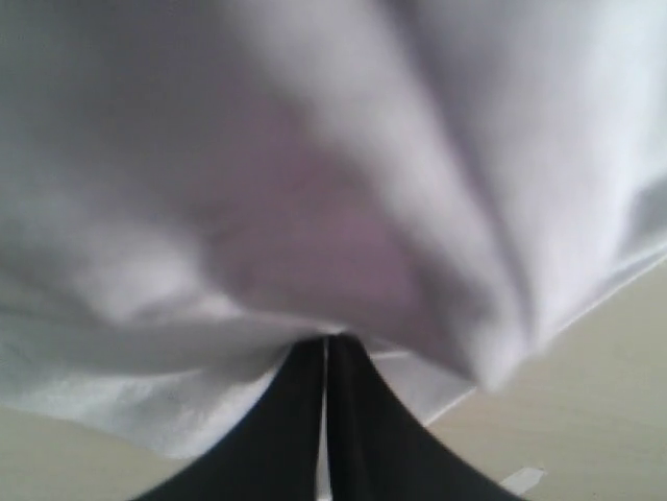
distance camera the spot at pixel (x=496, y=196)
(Unit: centimeters) A rough figure will do.
=> Estimated at 11 cm.
Say whether the spot at pixel (x=130, y=399) is located less than 30 cm from the camera that shot this. (Y/N)
=> Y
Check whether the spot at pixel (x=158, y=224) lies at a greater depth than the spot at pixel (x=180, y=386). (Y/N)
=> N
Estimate the real-world distance between the spot at pixel (x=180, y=386) and the spot at pixel (x=478, y=188). (Unit: centimeters) A rough figure will do.
=> Just about 9 cm.
